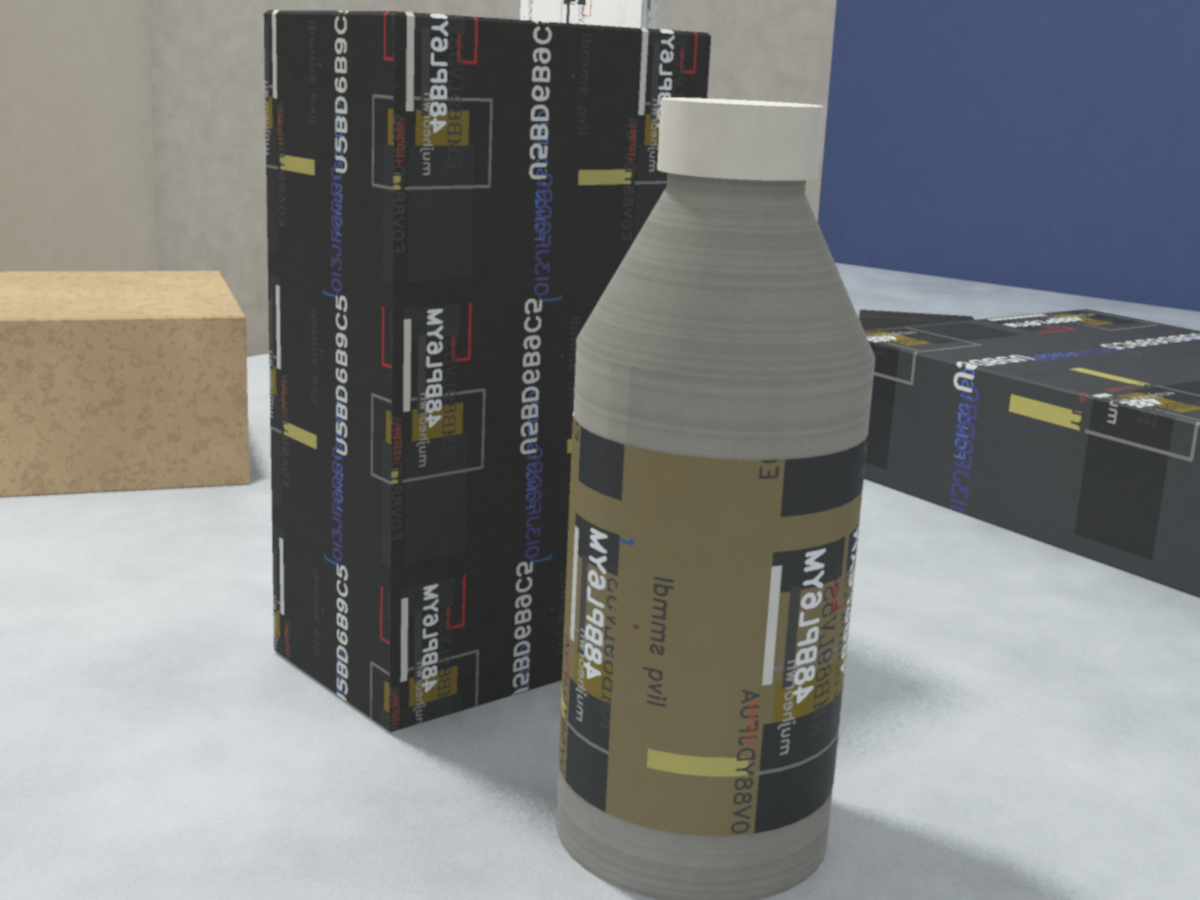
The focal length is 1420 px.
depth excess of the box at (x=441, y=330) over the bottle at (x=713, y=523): 6.6 centimeters
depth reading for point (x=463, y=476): 33.6 centimeters
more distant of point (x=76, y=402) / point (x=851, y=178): Point (x=851, y=178)
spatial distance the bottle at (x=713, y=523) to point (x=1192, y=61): 90.8 centimeters
